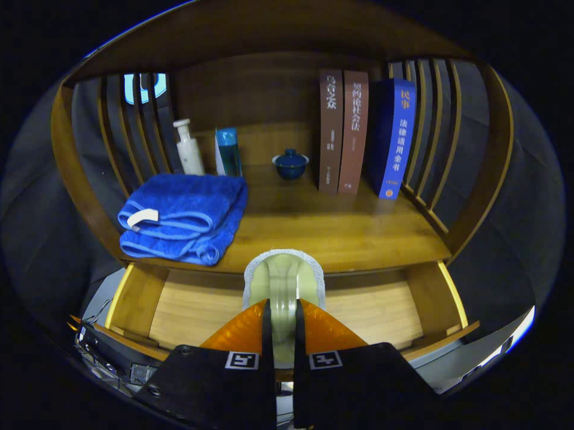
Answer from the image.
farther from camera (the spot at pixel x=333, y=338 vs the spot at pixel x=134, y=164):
spot at pixel x=134, y=164
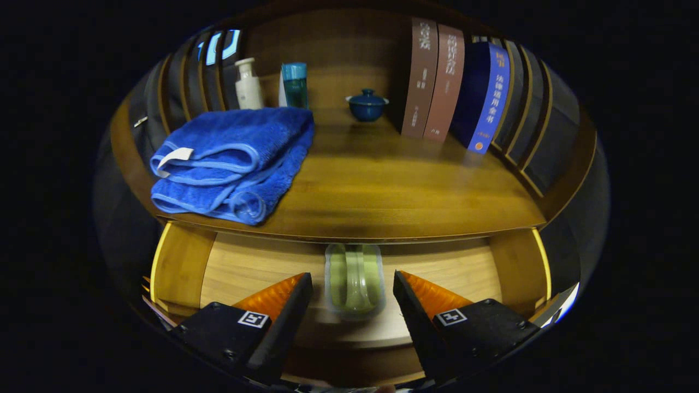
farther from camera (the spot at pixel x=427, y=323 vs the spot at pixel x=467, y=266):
spot at pixel x=467, y=266
